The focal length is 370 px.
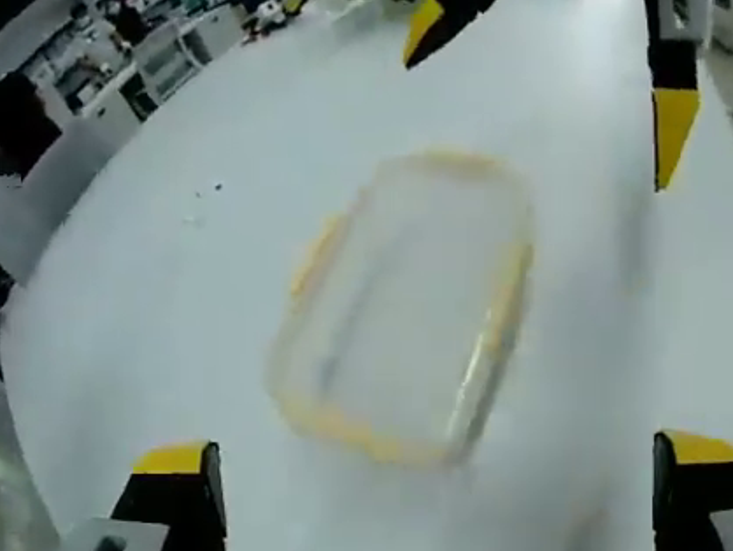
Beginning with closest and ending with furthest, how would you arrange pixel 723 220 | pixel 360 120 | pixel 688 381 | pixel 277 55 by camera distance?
pixel 688 381 < pixel 723 220 < pixel 360 120 < pixel 277 55

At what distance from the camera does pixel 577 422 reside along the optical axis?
0.597 feet

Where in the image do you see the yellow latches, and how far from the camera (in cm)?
(323,248), 32.0 cm

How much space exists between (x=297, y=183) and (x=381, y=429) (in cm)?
26.6

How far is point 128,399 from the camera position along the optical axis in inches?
12.00

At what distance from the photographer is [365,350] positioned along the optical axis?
255 millimetres

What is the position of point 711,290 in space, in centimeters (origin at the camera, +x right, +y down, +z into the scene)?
(24.7, 1.2, 18.4)

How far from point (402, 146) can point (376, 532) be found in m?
0.34

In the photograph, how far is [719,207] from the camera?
210 millimetres

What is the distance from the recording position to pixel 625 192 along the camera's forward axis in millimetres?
253

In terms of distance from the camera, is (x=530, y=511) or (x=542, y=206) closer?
(x=530, y=511)

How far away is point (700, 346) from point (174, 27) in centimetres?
317.5

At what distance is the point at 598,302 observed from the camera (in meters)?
0.21

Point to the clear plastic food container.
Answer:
(402, 309)

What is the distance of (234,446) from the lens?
0.25 metres

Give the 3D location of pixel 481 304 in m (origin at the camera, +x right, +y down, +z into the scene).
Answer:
(0.078, 0.020, 0.245)

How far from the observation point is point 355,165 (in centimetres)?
37.0

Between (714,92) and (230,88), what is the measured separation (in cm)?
83.8

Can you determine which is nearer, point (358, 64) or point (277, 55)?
point (358, 64)

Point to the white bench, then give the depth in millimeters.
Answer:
(218, 200), 422 millimeters
